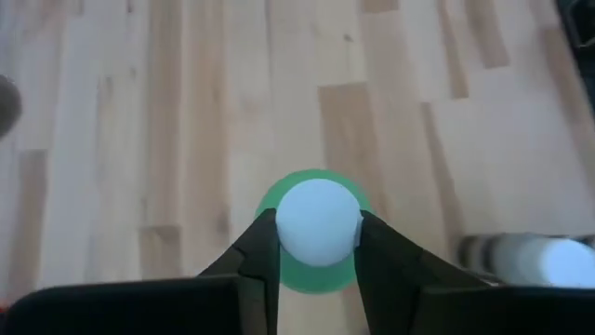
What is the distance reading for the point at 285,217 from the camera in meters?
0.092

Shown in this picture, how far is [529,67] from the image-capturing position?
0.897ft

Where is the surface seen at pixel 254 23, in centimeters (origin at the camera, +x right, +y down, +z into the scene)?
(-4.6, -15.0, 30.6)

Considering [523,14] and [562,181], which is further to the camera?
[523,14]

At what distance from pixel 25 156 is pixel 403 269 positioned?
366 millimetres

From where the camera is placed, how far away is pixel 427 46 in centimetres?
28.6

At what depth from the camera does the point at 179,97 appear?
0.958 feet

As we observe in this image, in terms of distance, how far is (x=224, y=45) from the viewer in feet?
0.991

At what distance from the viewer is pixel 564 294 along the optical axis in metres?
0.036

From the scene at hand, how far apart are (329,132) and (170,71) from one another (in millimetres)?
171

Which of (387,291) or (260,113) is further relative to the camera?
(260,113)

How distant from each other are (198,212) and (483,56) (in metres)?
0.299

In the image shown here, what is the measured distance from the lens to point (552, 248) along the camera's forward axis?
14.3 cm

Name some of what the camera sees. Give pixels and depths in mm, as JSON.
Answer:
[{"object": "white cap", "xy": [317, 221], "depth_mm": 91}]

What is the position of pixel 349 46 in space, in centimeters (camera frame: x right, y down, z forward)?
(4.8, -12.1, 29.2)

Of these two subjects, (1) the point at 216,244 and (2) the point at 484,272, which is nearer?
(2) the point at 484,272

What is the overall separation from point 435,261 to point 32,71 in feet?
1.354

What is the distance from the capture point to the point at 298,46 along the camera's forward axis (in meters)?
0.296
